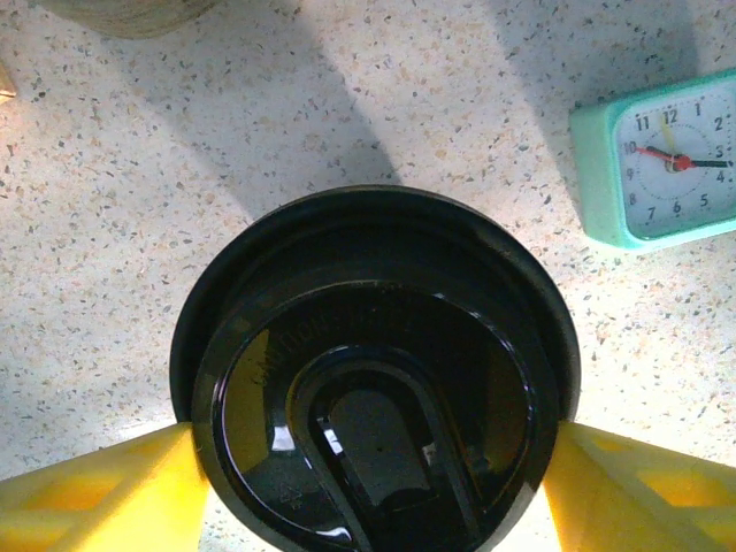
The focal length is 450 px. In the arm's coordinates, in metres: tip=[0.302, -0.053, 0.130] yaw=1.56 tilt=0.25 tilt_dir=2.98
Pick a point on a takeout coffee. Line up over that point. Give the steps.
Takeout coffee: pixel (368, 380)
Where the gripper would land: (376, 447)
Offset right in the picture ≈ -0.002 m
Offset up in the picture ≈ 0.018 m
Picture right, in the arm's axes = (cos(yaw), sin(yaw)) = (cos(1.56), sin(1.56)) = (0.011, 1.000)
Picture up, in the arm's axes = (-sin(yaw), cos(yaw)) = (-1.000, 0.011)
Move = offset right · picture right + offset up · picture up = -0.002 · (0.011, 1.000) + 0.018 · (-1.000, 0.011) = (-0.018, -0.002) m
Target = tip + move = (0.302, -0.053) + (-0.018, -0.002) = (0.284, -0.055) m
Length of the move = √((-0.018)² + (-0.002)²) = 0.018 m
Lined up before moving (within 0.02 m)? 0.018 < 0.02, so yes
